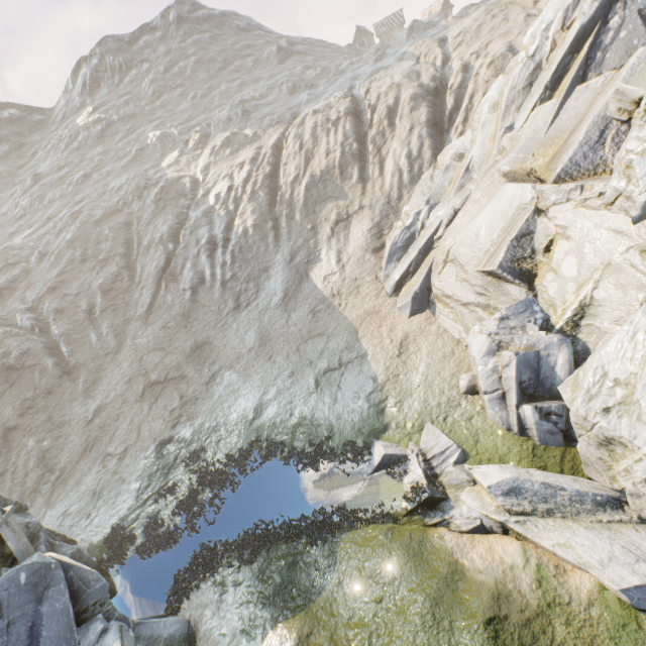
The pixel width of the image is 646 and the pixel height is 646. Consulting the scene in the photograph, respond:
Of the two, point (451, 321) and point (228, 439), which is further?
point (228, 439)

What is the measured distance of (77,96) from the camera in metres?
77.6

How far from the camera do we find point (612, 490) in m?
8.98

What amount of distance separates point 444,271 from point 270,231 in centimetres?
1693

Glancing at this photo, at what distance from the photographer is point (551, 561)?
8227mm

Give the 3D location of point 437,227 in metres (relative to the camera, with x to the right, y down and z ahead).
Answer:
(6.81, -5.67, 19.20)

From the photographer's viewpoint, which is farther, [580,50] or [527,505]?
[580,50]

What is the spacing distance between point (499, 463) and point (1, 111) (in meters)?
116

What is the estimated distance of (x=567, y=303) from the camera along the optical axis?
11.6 meters

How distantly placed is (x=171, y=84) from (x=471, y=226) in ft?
271

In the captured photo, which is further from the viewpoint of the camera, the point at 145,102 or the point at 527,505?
the point at 145,102

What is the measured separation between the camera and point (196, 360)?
2336cm

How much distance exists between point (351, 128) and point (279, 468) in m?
30.5

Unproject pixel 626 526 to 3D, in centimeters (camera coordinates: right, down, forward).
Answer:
(772, 518, 822)

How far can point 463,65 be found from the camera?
90.0 ft

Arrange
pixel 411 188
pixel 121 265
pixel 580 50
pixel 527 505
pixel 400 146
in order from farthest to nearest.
pixel 121 265 > pixel 400 146 > pixel 411 188 > pixel 580 50 > pixel 527 505

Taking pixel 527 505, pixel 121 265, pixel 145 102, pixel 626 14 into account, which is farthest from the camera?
pixel 145 102

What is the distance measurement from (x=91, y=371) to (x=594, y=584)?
30136 millimetres

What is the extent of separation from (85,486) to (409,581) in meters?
19.1

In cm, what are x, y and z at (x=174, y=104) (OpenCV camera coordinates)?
(-2979, -4372, 6462)

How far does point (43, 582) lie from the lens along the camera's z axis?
830cm

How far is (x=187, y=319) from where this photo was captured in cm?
2617

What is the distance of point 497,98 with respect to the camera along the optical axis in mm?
18828
